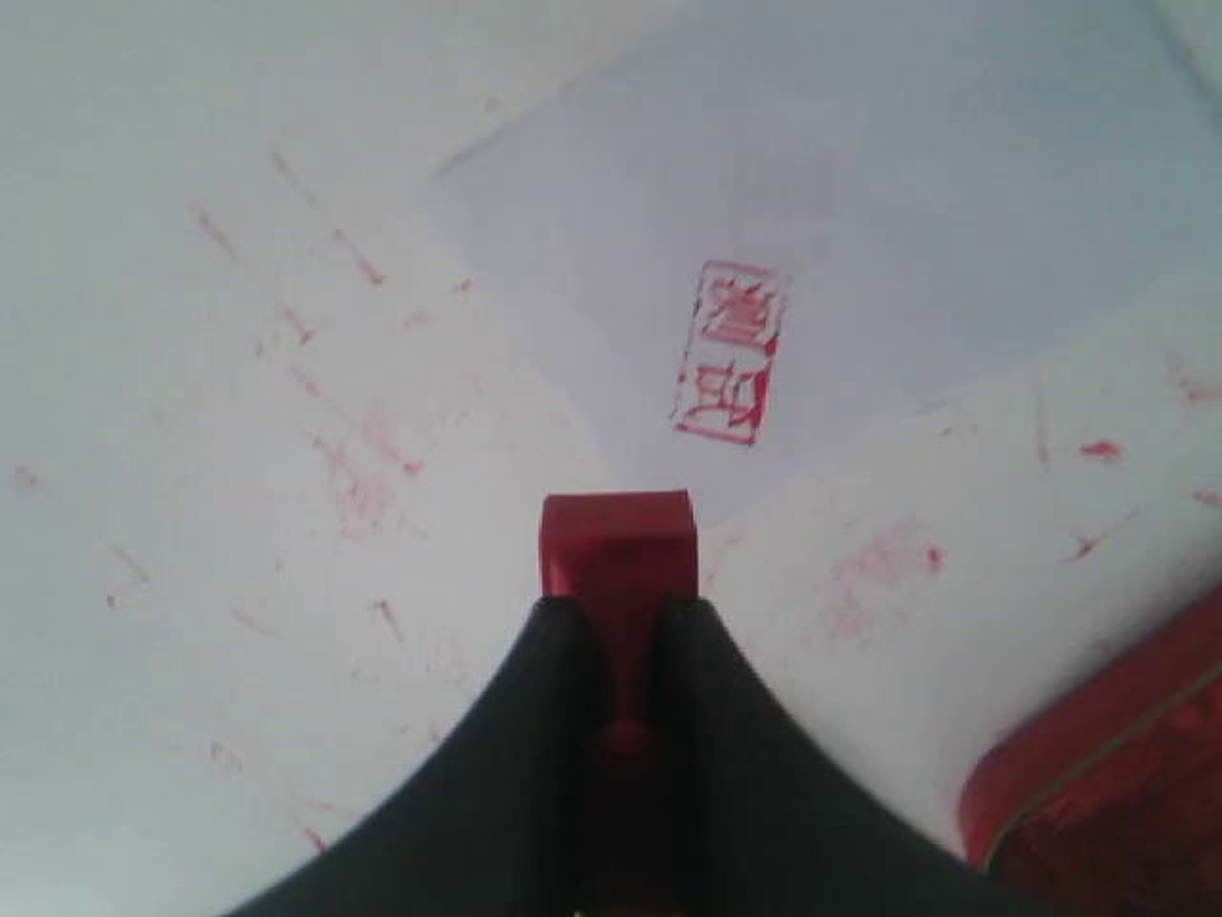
distance from camera to the red stamp?
A. 317 mm B. 483 mm C. 735 mm D. 209 mm
D.
gripper aperture needed for the red stamp?
A. 19 mm B. 86 mm C. 184 mm D. 40 mm
A.
From end to end, how long is the red stamp?
A. 18 mm B. 40 mm
B.
